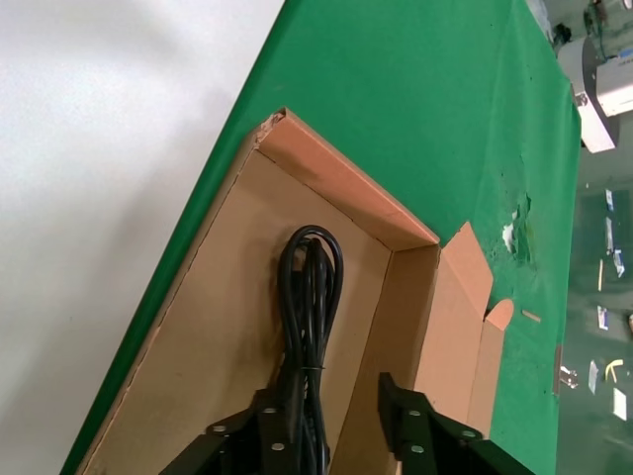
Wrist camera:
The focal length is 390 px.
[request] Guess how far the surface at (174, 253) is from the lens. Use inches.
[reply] 9.3 inches
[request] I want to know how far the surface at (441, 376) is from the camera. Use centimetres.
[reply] 33.7 centimetres
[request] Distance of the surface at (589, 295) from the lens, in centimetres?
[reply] 281.7 centimetres
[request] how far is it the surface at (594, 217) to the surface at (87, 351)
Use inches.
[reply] 147.5 inches
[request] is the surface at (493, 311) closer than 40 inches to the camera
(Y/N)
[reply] Y
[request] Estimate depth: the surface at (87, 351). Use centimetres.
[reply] 20.1 centimetres
